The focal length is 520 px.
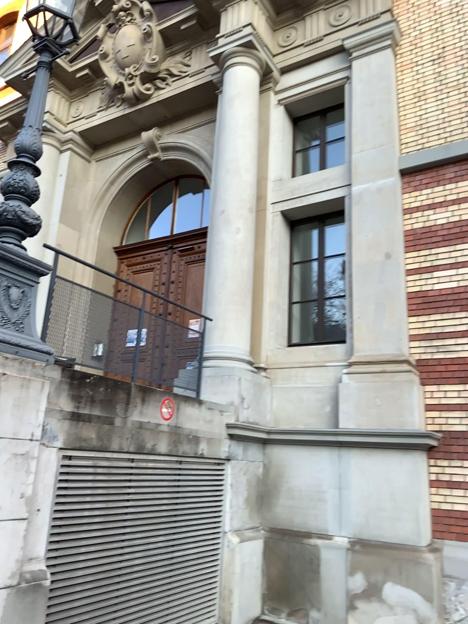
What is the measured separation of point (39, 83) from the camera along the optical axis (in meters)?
4.18

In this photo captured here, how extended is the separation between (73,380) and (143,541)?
4.96ft

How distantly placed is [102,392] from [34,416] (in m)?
0.67

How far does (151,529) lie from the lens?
425 cm

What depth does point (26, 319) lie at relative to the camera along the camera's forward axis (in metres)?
3.63

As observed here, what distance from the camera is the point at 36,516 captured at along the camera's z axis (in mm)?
3287

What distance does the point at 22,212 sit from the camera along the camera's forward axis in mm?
3809

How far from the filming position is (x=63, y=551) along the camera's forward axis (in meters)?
3.51

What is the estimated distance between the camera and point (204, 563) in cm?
483

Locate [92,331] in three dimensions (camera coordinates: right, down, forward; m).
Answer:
(-1.24, 0.23, 4.58)

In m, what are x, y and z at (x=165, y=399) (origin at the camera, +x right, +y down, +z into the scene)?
(-0.59, 0.83, 4.53)

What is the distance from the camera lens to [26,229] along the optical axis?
3.81m

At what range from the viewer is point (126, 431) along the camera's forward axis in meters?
4.13

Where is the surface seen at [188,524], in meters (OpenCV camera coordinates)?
(-0.41, 1.98, 4.67)
